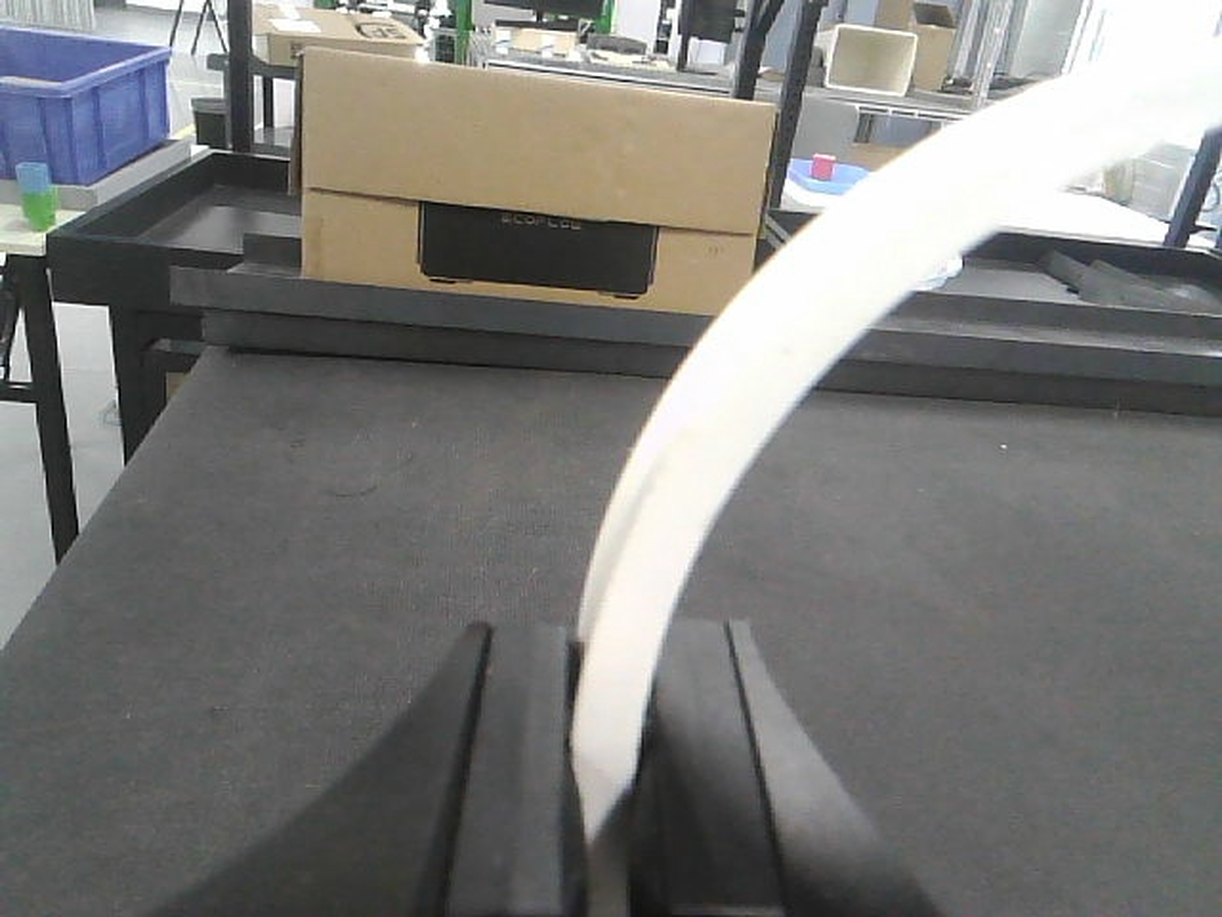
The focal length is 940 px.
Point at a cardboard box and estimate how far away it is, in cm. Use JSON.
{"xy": [493, 182], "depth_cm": 91.5}
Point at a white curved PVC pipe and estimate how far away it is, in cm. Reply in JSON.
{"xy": [940, 199], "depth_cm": 8.7}
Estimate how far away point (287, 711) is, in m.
0.521
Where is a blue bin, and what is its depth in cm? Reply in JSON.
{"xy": [83, 100], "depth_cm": 139.4}
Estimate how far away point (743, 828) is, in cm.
7.6
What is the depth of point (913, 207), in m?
0.088
